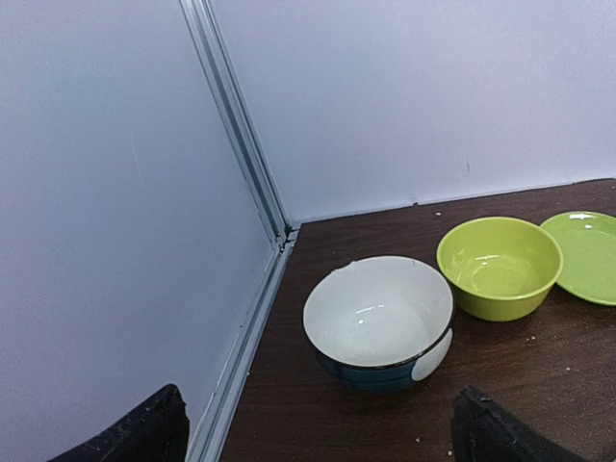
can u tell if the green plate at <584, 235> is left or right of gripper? right
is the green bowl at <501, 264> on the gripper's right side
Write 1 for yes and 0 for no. 1
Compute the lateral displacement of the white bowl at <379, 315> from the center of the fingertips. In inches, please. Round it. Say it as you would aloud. two inches to the right
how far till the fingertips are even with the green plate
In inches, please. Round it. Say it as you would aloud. eight inches
